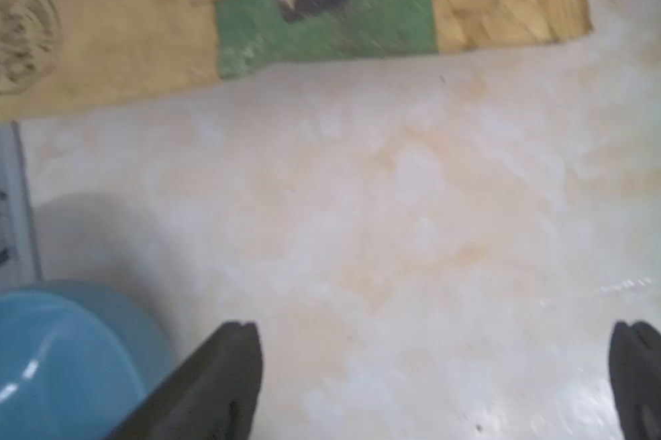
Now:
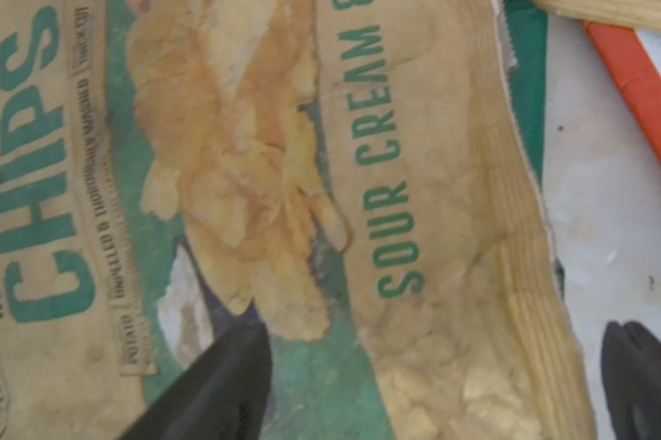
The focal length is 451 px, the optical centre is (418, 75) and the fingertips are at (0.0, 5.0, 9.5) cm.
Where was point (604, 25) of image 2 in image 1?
out of view
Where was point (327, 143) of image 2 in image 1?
out of view
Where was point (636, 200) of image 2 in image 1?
out of view
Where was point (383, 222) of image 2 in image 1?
out of view
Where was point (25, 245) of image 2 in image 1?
out of view
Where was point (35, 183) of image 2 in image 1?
out of view
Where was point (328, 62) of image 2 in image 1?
out of view
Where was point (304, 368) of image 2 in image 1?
out of view
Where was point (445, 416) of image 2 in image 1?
[480, 14]
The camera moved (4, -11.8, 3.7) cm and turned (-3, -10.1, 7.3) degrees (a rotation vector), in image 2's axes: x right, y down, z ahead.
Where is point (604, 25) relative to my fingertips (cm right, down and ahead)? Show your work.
Match in image 1: out of view, so can't triangulate
Depth by eye ≈ 13.2 cm
Right of the camera = (x - centre x) · depth / focal length = (604 - 418) · 13.2 / 451 = 5.4 cm
Down from the camera = (y - centre y) · depth / focal length = (25 - 75) · 13.2 / 451 = -1.5 cm
From the fingertips = (right, down, depth) - fingertips = (5.4, -1.5, 13.2) - (0.0, 5.0, 9.5) = (5.4, -6.5, 3.7) cm
Between the fingers? no
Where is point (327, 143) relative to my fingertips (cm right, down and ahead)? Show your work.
Match in image 1: out of view, so can't triangulate
Depth by eye ≈ 13.0 cm
Right of the camera ≈ -2.6 cm
Down from the camera ≈ 1.8 cm
From the fingertips = (right, down, depth) - fingertips = (-2.6, 1.8, 13.0) - (0.0, 5.0, 9.5) = (-2.6, -3.2, 3.5) cm
Between the fingers? no
